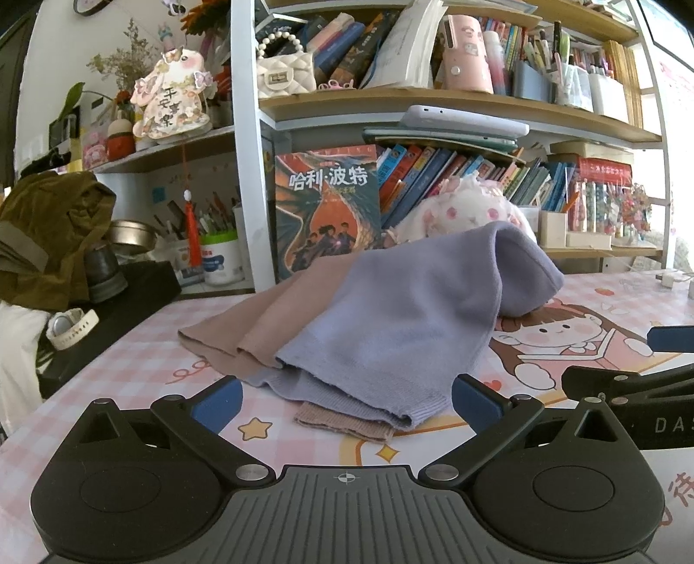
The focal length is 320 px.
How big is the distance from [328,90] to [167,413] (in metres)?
0.525

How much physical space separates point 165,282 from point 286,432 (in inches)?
17.88

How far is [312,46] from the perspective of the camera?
17.80 inches

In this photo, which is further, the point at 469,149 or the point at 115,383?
the point at 469,149

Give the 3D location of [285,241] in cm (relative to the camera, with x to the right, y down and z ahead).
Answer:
(-9.7, -9.0, 49.4)

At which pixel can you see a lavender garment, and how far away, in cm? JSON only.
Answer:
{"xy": [391, 313], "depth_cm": 32.5}

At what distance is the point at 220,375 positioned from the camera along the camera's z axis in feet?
0.949

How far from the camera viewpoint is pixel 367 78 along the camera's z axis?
0.487m

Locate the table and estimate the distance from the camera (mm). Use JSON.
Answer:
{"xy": [130, 369], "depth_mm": 301}

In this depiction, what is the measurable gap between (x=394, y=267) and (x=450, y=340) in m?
0.107

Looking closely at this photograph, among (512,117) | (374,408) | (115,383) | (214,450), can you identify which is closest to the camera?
(214,450)

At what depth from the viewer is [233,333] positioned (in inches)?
13.44

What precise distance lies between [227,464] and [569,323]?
398 mm

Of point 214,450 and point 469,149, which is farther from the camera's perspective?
point 469,149

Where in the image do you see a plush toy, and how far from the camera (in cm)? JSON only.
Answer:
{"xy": [469, 208], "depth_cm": 43.3}

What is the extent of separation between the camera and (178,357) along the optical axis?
0.329 meters

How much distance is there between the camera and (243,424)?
22.2 centimetres

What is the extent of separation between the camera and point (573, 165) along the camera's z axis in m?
0.531

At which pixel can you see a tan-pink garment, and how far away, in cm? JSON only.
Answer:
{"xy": [269, 317], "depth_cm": 33.5}

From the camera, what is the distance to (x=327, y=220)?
47.7 centimetres

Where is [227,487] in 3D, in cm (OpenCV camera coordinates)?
(-2.5, 3.9, 5.6)
